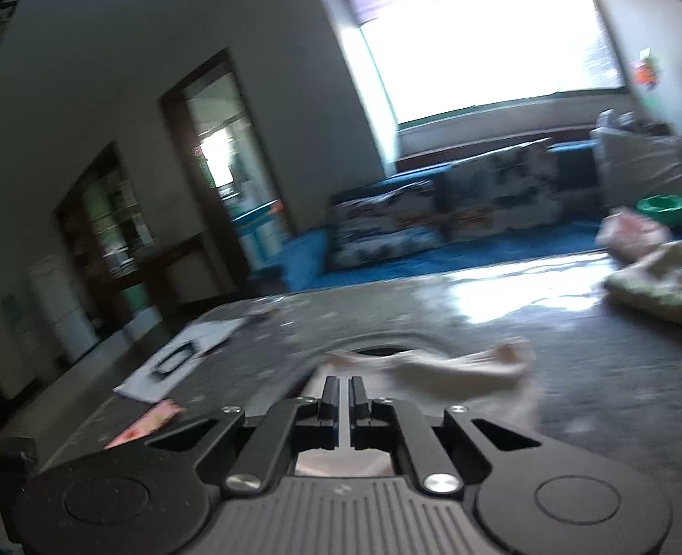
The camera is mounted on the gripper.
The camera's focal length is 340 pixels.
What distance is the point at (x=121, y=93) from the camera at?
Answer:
That's 2.47 metres.
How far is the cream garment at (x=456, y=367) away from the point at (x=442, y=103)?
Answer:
My estimate is 2.61 metres.
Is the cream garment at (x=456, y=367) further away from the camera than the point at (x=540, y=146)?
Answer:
no
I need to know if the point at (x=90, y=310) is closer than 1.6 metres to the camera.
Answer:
no
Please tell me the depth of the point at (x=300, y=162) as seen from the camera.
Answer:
Approximately 2.20 metres.
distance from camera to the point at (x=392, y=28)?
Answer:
The depth is 2.20 metres.
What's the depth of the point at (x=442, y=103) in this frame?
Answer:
The camera is 2.37 metres from the point at (x=442, y=103).
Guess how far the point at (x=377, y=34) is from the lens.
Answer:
Around 2.26 metres.
